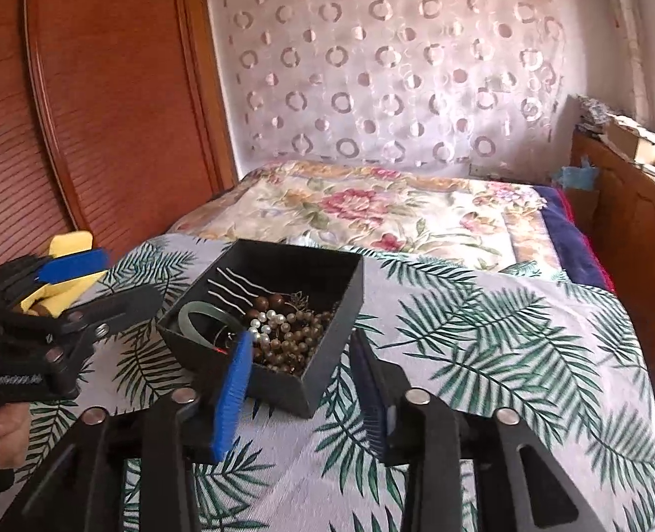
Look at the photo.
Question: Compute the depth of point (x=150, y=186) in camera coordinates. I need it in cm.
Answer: 98.4cm

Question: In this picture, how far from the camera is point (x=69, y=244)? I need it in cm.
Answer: 48.2cm

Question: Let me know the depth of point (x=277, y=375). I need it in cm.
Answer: 17.2cm

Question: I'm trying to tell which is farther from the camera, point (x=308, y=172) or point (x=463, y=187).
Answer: point (x=308, y=172)

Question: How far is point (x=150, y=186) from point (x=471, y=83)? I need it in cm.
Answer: 184.6cm

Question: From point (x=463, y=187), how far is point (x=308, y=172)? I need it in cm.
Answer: 70.0cm

